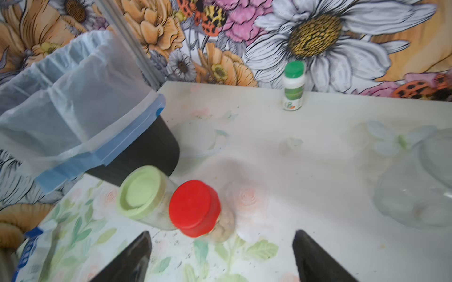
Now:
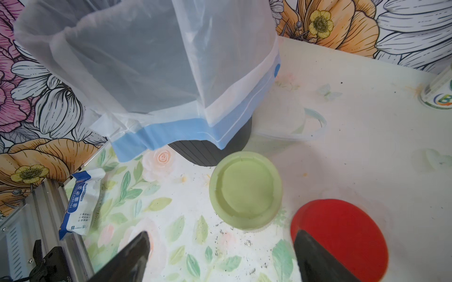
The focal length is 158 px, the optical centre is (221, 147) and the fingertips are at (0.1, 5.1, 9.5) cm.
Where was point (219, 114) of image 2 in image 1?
[97, 145]
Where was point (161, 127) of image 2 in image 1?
[70, 162]
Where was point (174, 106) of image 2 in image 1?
[72, 146]
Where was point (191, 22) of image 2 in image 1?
[62, 104]
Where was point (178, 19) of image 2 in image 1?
[54, 104]
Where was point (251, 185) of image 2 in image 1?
[146, 187]
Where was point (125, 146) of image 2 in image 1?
[45, 180]
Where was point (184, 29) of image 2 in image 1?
[58, 108]
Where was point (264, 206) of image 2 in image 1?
[152, 196]
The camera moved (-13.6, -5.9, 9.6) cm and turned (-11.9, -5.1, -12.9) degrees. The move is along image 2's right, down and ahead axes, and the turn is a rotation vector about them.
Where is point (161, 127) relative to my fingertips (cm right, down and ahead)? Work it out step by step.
Same point in image 1: (70, 162)
Lens distortion: small
Without the rotation = (70, 162) rotated by (11.9, 5.1, 12.9) degrees = (96, 99)
Shift in x = 96 - 161 = -65 px
Pixels from centre = 96 - 221 = -125 px
Depth = (focal length * move right - pixels from centre * move ahead) / shift = (158 * (-13.6) - (-125) * 9.6) / (-65) = (-2148.8 - (-1200)) / (-65) = -948.8 / (-65) = 14.6 cm
Right of the camera ≈ -5.6 cm
Down from the camera ≈ -1.7 cm
From the fingertips = (right, down, depth) - fingertips = (-5.6, -1.7, 14.6) - (0.1, 5.1, 9.5) = (-5.7, -6.8, 5.1) cm
Between the fingers? no
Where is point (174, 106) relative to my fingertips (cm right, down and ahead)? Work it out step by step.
Same point in image 1: (72, 146)
Lens distortion: small
Without the rotation = (72, 146) rotated by (11.9, 5.1, 12.9) degrees = (98, 83)
Shift in x = 98 - 174 = -76 px
Pixels from centre = 98 - 221 = -123 px
Depth = (focal length * move right - pixels from centre * move ahead) / shift = (158 * (-13.6) - (-123) * 9.6) / (-76) = (-2148.8 - (-1180.8)) / (-76) = -968 / (-76) = 12.7 cm
Right of the camera ≈ -3.8 cm
Down from the camera ≈ -3.1 cm
From the fingertips = (right, down, depth) - fingertips = (-3.8, -3.1, 12.7) - (0.1, 5.1, 9.5) = (-3.9, -8.2, 3.2) cm
Between the fingers? no
